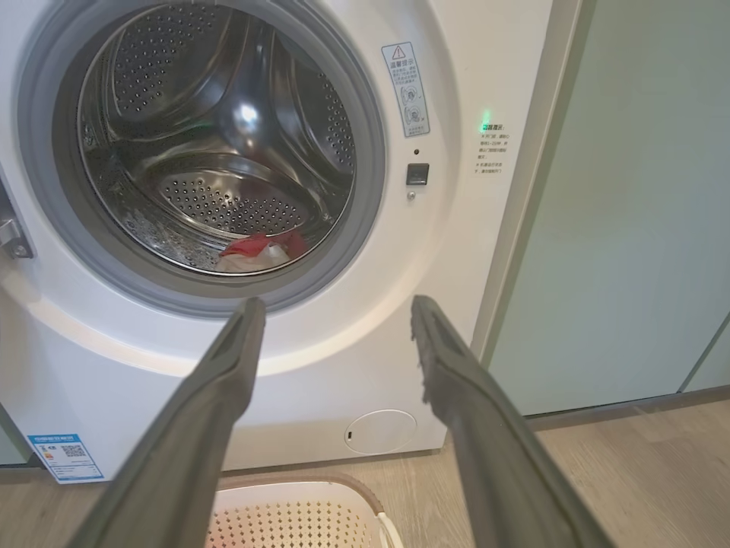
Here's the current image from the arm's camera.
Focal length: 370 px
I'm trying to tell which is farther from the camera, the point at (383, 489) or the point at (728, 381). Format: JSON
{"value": "point at (728, 381)"}
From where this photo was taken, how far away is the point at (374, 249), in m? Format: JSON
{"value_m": 0.420}
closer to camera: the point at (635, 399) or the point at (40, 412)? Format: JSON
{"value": "point at (40, 412)"}
